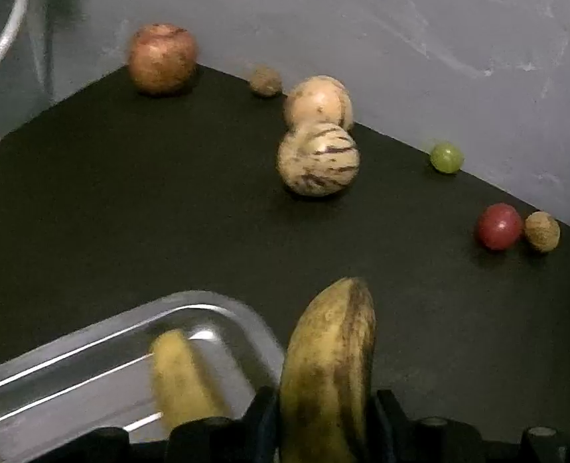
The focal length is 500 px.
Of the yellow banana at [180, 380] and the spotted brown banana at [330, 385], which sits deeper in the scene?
The yellow banana

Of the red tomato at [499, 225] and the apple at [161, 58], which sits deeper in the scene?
The apple

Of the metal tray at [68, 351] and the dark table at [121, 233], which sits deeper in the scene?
The dark table

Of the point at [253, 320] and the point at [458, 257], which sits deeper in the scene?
The point at [458, 257]

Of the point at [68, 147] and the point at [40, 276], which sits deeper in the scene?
The point at [68, 147]

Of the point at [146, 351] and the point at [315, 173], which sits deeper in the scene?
The point at [315, 173]

